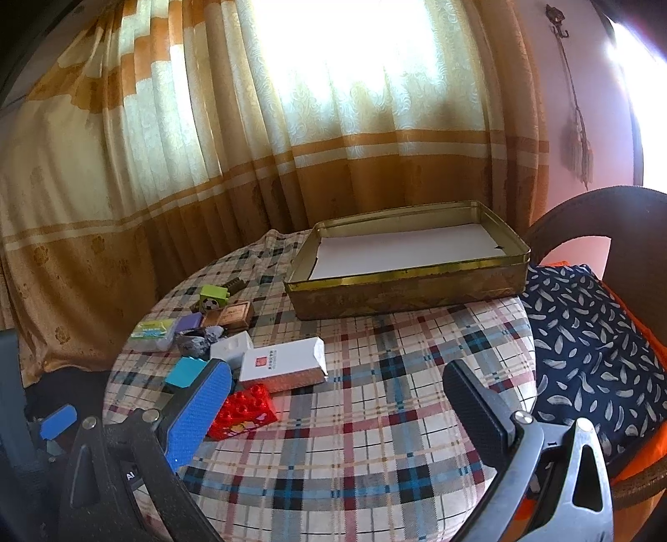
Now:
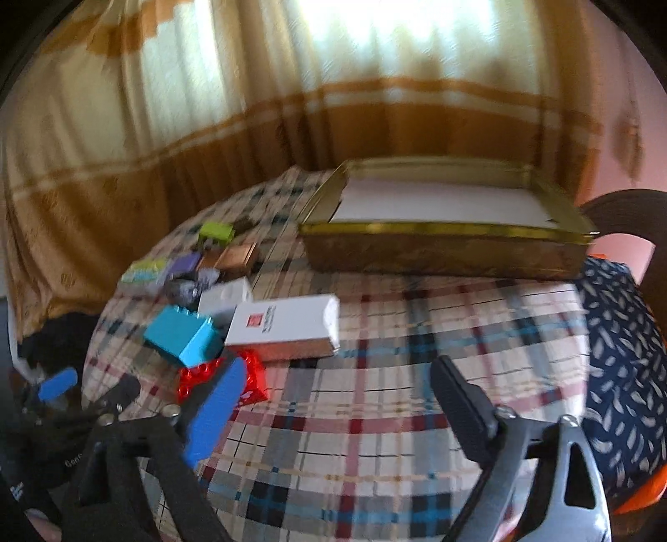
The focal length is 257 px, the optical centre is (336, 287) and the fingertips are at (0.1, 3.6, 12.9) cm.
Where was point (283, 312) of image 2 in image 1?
[282, 352]
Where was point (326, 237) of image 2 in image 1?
[308, 292]
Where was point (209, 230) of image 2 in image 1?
[208, 292]
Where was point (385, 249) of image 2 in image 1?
[356, 298]
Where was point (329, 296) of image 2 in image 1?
[316, 338]
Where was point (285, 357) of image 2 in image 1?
[288, 387]
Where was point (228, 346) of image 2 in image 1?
[242, 383]
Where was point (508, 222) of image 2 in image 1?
[456, 259]
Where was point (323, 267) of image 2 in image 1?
[308, 317]
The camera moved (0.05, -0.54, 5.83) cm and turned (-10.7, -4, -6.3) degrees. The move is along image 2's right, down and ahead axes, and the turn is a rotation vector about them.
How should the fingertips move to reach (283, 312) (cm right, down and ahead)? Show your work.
Match in image 1: (282, 352)
Lens distortion: too large to triangulate
Depth ≈ 17.7 cm
Right of the camera = (x - centre x) * depth / focal length = (283 - 336) * 17.7 / 257 = -3.7 cm
Down from the camera = (y - centre y) * depth / focal length = (312 - 287) * 17.7 / 257 = 1.7 cm
Offset = (right, down, depth) - fingertips = (-3.7, 1.7, 17.7) - (0.1, 3.6, 12.9) = (-3.8, -1.9, 4.8) cm
Would closing now pinch that exact spot? no
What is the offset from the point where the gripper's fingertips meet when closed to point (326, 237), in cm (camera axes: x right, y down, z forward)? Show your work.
Match in image 1: (308, 292)
Lens distortion: small
Without the rotation = (308, 292) rotated by (10.7, 4, 6.3) degrees = (328, 242)
Parallax in y = 242 - 237 = 5 px, too small to triangulate
Depth ≈ 21.7 cm
Right of the camera = (x - centre x) * depth / focal length = (326 - 336) * 21.7 / 257 = -0.8 cm
Down from the camera = (y - centre y) * depth / focal length = (237 - 287) * 21.7 / 257 = -4.2 cm
Offset = (right, down, depth) - fingertips = (-0.8, -4.2, 21.7) - (0.1, 3.6, 12.9) = (-0.9, -7.8, 8.8) cm
Would closing now pinch that exact spot? no
